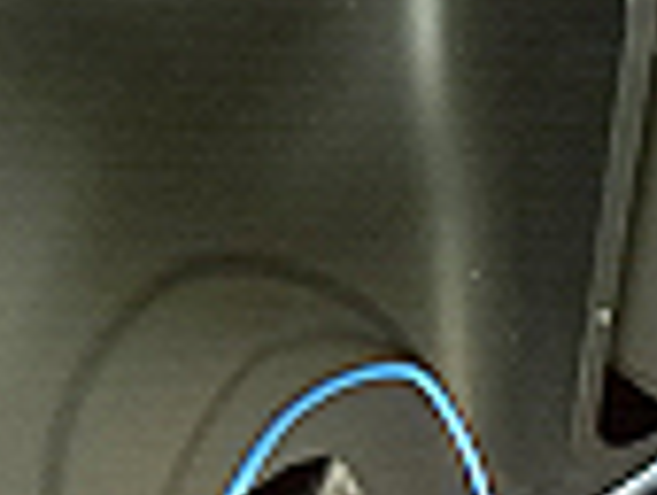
the spot at pixel column 359, row 127 depth (cm) ... 17.7
the spot at pixel column 343, row 88 depth (cm) ... 17.2
the spot at pixel column 282, row 34 depth (cm) ... 16.1
the spot at pixel column 452, row 19 depth (cm) ... 17.2
the spot at pixel column 112, row 460 depth (cm) ... 17.9
the spot at pixel column 328, row 328 depth (cm) ... 19.5
the spot at pixel column 359, row 127–the spot at pixel column 251, row 19 distance (cm) ... 3.8
depth to the spot at pixel column 251, row 19 (cm) ... 15.6
